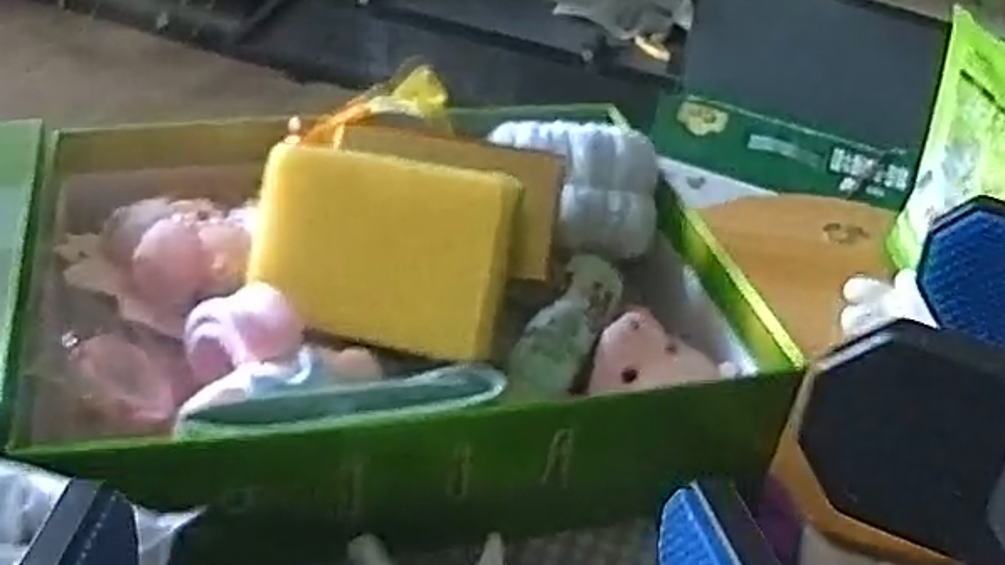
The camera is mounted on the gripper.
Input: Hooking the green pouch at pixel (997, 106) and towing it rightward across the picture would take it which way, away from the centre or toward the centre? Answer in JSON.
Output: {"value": "away from the centre"}
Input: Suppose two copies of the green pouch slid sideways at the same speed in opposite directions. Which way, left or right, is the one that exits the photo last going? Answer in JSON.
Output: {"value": "left"}
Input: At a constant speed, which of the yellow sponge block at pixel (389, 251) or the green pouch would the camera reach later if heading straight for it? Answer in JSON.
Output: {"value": "the green pouch"}
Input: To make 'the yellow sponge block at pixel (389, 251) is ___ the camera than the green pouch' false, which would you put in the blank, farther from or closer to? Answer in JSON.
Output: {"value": "farther from"}
